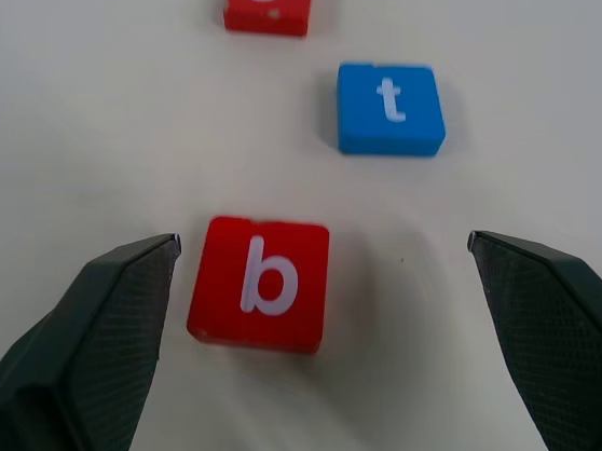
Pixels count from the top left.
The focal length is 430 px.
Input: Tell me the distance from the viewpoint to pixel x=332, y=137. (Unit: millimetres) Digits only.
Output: 133
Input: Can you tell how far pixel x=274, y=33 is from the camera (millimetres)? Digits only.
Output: 153
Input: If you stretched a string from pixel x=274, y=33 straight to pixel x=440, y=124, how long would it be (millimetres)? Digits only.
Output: 71
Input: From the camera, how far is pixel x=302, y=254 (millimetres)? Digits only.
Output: 105
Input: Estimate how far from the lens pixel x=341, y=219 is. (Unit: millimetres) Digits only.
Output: 119
